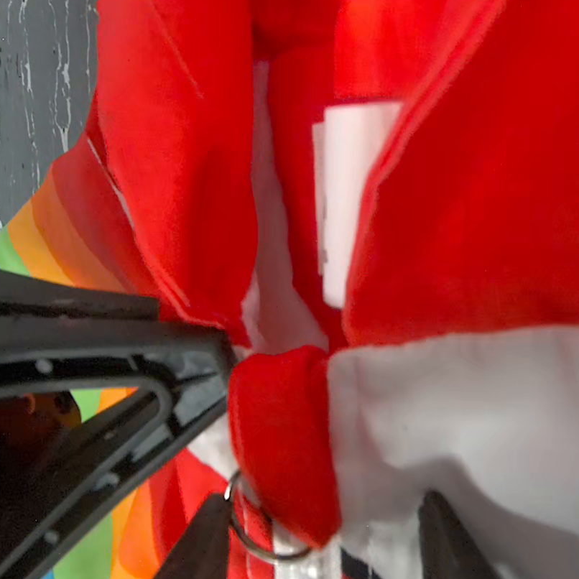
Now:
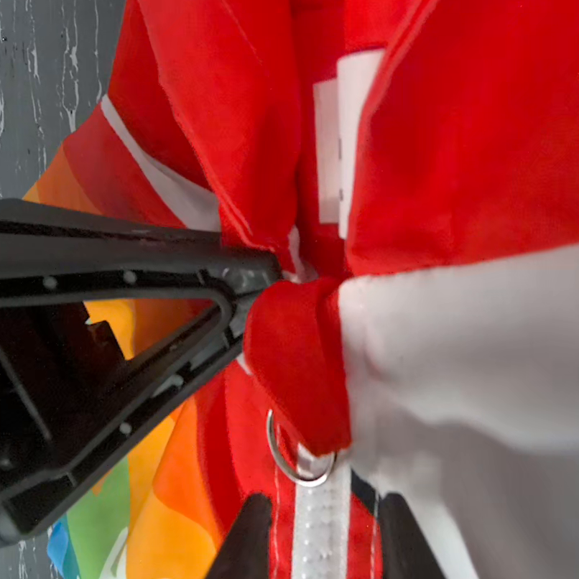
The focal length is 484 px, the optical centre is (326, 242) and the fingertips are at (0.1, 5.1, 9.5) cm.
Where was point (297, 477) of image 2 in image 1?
[274, 558]
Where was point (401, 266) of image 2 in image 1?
[407, 334]
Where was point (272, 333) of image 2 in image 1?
[251, 405]
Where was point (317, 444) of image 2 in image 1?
[298, 527]
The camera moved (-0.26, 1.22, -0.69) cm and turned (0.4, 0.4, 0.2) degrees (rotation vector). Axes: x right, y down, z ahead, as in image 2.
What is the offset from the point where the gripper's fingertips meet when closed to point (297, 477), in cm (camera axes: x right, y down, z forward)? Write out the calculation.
Same point in image 1: (274, 558)
Lens distortion: small
With the camera's turn undone = (274, 558) rotated by (-0.4, -0.4, -0.2) degrees = (271, 563)
Disparity in y = 563 - 477 = 86 px
Pixels from centre = 563 - 242 = 321 px
Depth = (focal length * move down - pixels from centre * move ahead) / disparity = (484 * 1.22 - 321 * (-0.69)) / 86 = (590.48 - (-221.49)) / 86 = 811.97 / 86 = 9.4 cm
Right of the camera ~ -0.6 cm
Down from the camera ~ 4.3 cm
Offset = (right, down, depth) - fingertips = (-0.6, 4.3, 9.4) - (0.1, 5.1, 9.5) = (-0.7, -0.8, -0.1) cm
Between the fingers? yes
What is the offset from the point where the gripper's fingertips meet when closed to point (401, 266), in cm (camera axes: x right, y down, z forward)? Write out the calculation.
Same point in image 1: (407, 334)
Lens distortion: small
With the camera's turn undone = (407, 334) rotated by (-0.4, -0.4, -0.2) degrees = (404, 337)
Disparity in y = 337 - 266 = 71 px
Pixels from centre = 337 - 242 = 95 px
Depth = (focal length * move down - pixels from centre * move ahead) / disparity = (484 * 1.22 - 95 * (-0.69)) / 71 = (590.48 - (-65.55)) / 71 = 656.03 / 71 = 9.2 cm
Right of the camera = (x - centre x) * depth / focal length = (401 - 326) * 9.2 / 484 = 1.4 cm
Down from the camera = (y - centre y) * depth / focal length = (266 - 242) * 9.2 / 484 = 0.5 cm
Offset = (right, down, depth) - fingertips = (1.4, 0.5, 9.2) - (0.1, 5.1, 9.5) = (1.3, -4.6, -0.3) cm
Between the fingers? no
